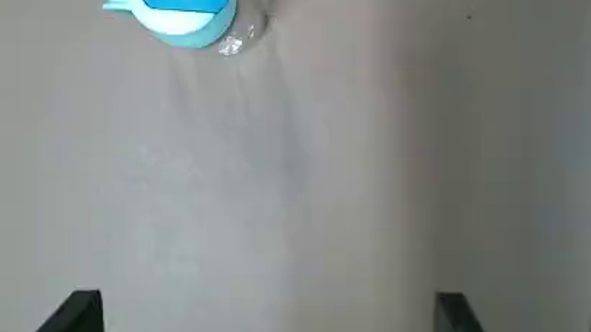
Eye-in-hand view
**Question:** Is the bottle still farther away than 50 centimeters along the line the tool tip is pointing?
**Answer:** No.

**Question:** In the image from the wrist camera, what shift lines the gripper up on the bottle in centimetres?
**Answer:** It needs 6.3 centimeters left and 9.8 centimeters up.

